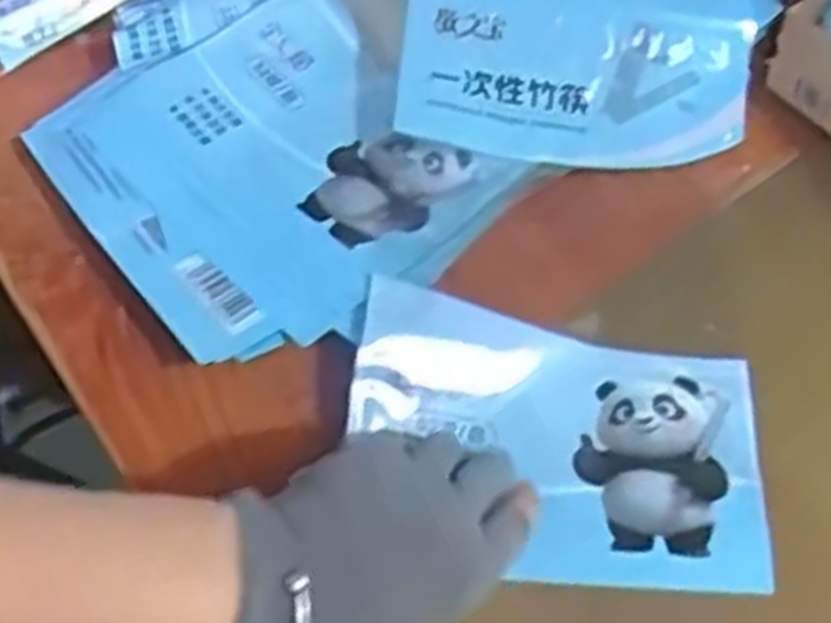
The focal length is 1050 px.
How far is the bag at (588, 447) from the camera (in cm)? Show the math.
Endpoints: (347, 413), (768, 512)
True size: about 20.2 cm
Size in the image = sqrt((768 - 347)^2 + (512 - 413)^2) = 432 px
Depth = focal length * true size / size in the image = 1050 * 20.2 / 432 = 49.1 cm
